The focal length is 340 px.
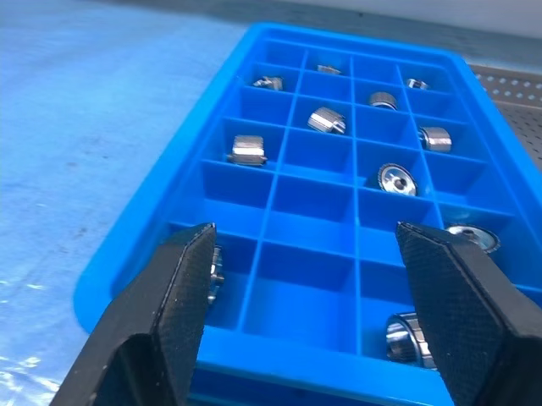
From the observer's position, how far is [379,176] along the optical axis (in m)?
0.230

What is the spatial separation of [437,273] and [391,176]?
16.5 cm

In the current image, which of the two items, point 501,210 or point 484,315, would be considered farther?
point 501,210

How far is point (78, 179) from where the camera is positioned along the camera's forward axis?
0.247 metres

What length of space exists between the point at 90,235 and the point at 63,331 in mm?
65

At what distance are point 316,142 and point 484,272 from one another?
0.668ft

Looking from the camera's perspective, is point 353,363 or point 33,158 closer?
point 353,363

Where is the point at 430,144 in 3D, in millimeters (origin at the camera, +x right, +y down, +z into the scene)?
(128, -48, 270)

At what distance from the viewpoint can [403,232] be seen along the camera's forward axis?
101 millimetres

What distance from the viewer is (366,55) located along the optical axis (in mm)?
370

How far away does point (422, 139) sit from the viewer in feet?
0.895

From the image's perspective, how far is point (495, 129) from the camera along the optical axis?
0.254 m

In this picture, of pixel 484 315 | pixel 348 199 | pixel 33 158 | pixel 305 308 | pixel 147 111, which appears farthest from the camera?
pixel 147 111

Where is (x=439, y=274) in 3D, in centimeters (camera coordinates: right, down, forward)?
(4.0, 1.7, 7.8)

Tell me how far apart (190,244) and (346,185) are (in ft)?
0.499

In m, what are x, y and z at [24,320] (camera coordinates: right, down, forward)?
(-0.127, 0.060, 0.167)

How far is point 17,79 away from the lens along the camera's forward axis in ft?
1.156

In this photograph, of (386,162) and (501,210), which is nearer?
(501,210)

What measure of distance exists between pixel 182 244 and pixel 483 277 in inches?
2.61

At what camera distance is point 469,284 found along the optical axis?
2.63 inches

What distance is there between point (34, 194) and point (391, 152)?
26.4 cm

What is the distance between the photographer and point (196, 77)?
389 mm

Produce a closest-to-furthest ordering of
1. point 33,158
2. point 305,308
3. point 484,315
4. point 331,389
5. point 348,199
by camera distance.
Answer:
point 484,315
point 331,389
point 305,308
point 348,199
point 33,158
